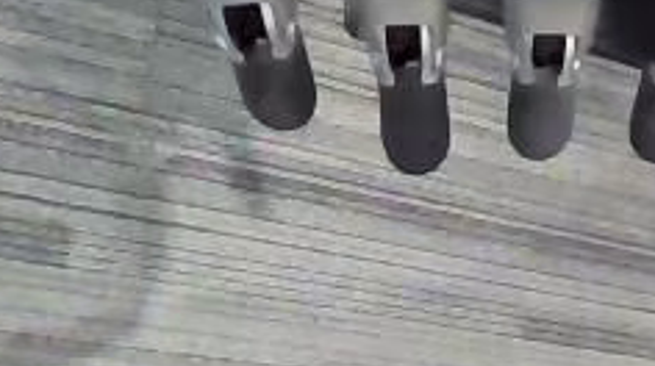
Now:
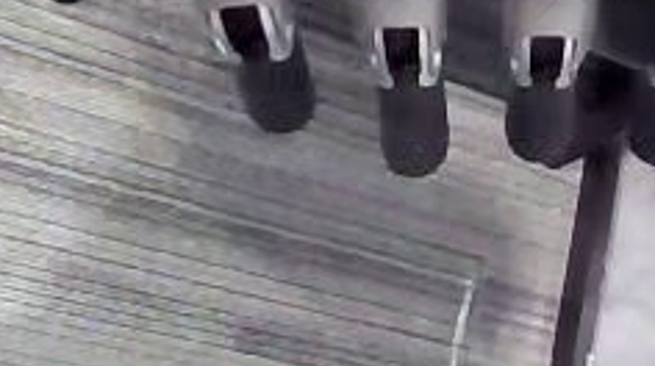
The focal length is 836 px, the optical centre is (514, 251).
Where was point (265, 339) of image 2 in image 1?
[544, 326]
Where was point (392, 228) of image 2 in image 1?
[636, 219]
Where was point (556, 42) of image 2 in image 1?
on the gripper
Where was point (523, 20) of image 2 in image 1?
on the gripper
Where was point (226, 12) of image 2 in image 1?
on the gripper
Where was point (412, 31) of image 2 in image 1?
on the gripper
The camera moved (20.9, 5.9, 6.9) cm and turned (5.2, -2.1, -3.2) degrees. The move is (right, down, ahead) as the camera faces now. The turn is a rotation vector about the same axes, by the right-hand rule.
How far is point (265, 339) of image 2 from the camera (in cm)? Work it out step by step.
Same point in image 1: (544, 326)
Lens distortion: small
Corrected for the turn = (544, 326) rotated by (-5.2, 2.1, 3.2) degrees = (569, 406)
Disparity in x = 569 − 265 = 304 px
Pixels from centre = 569 − 514 = 55 px
Depth = (focal length × move right − pixels from centre × move ahead) ÷ disparity = (836 × 20.9 − 55 × 6.9) ÷ 304 = (17472.4 − 379.5) ÷ 304 = 17092.9 ÷ 304 = 56.2 cm
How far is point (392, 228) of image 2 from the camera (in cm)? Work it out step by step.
Same point in image 1: (636, 219)
Lens distortion: small
Corrected for the turn = (636, 219) rotated by (-5.2, 2.1, 3.2) degrees = (667, 303)
Disparity in x = 667 − 392 = 275 px
Pixels from centre = 667 − 514 = 153 px
Depth = (focal length × move right − pixels from centre × move ahead) ÷ disparity = (836 × 20.9 − 153 × 6.9) ÷ 275 = (17472.4 − 1055.7) ÷ 275 = 16416.7 ÷ 275 = 59.7 cm
